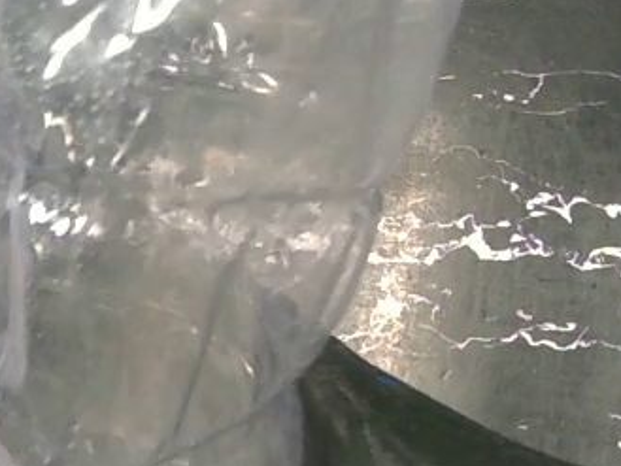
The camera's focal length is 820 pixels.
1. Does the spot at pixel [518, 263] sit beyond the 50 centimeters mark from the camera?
No.
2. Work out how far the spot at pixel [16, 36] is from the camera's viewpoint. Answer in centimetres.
9.0
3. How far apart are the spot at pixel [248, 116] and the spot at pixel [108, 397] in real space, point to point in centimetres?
3.9
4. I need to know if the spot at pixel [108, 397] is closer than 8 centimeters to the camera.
No.
